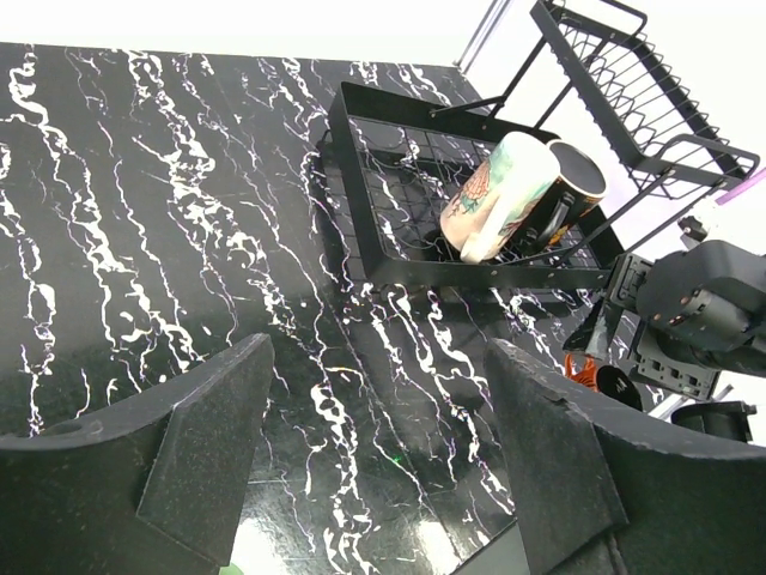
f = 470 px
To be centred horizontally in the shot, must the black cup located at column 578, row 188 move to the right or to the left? left
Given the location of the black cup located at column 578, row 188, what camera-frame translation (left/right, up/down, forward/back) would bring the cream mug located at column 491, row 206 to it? right 0.120m, then up 0.031m, then forward 0.043m
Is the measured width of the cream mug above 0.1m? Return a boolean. false
